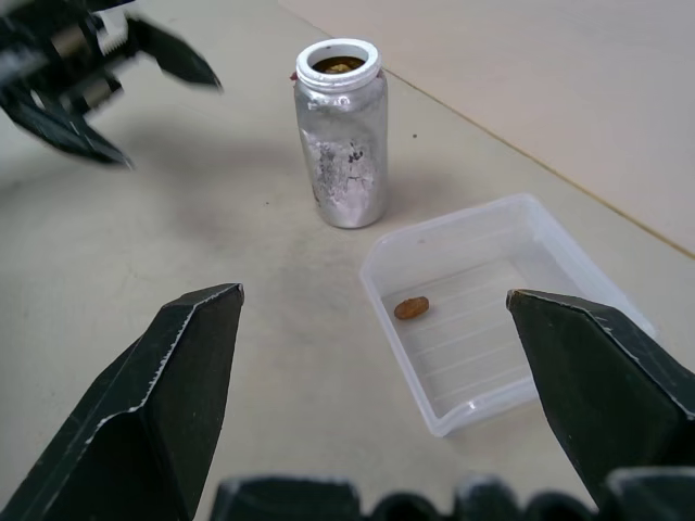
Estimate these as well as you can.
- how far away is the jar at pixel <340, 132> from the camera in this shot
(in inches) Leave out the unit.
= 9
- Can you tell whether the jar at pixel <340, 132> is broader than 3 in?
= no
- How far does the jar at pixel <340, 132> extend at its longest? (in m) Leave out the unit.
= 0.11
